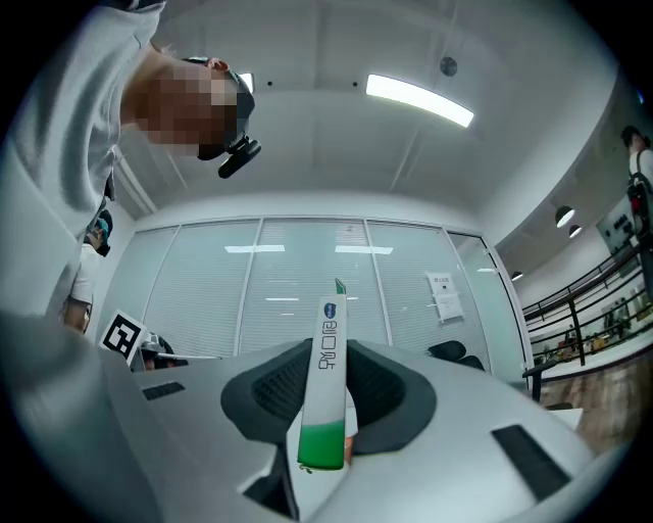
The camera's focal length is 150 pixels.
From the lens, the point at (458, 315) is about 1.27 metres away.
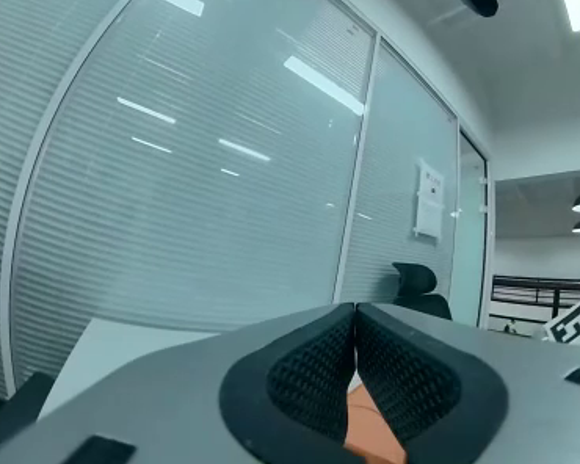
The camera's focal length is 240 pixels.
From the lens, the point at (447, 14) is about 1.32 metres away.
